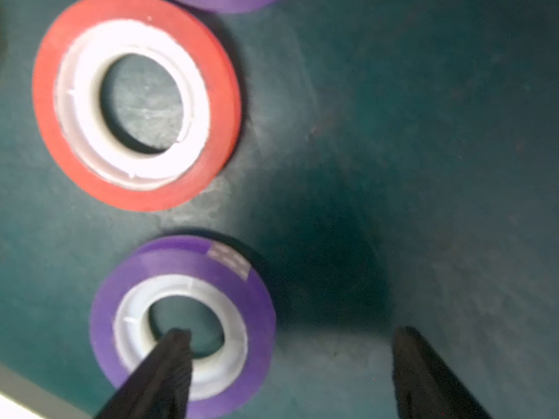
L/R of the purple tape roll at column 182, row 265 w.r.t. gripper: Left.
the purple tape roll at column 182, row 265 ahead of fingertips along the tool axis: 1.3 centimeters.
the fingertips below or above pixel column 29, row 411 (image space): Above.
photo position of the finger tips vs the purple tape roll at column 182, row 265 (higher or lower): Lower.
